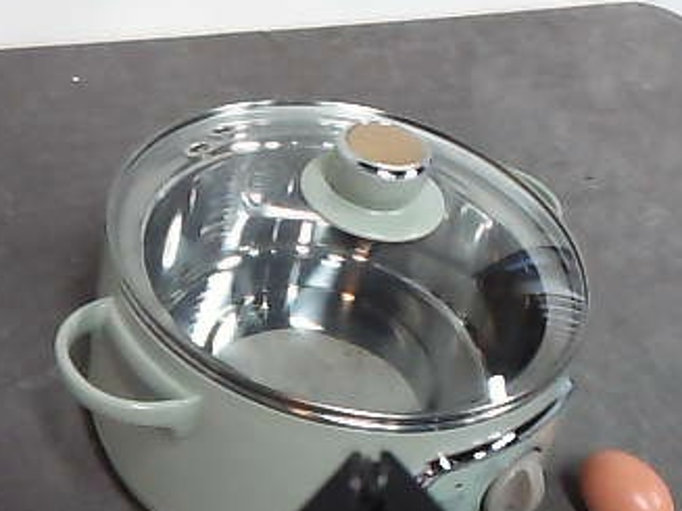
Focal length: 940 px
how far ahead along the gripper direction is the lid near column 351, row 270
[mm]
Roughly 417 millimeters.
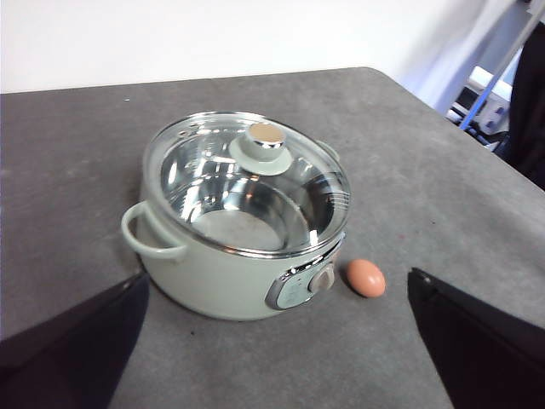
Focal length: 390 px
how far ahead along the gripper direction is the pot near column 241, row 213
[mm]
Roughly 409 millimeters.
